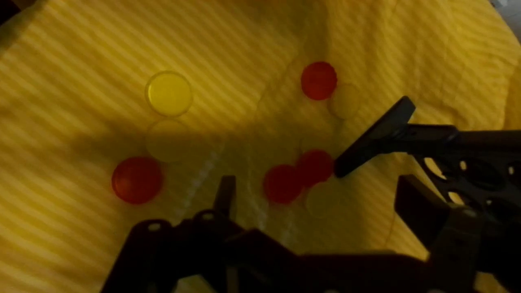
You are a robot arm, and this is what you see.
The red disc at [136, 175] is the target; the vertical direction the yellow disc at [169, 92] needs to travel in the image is down.
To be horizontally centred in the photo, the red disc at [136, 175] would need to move right.
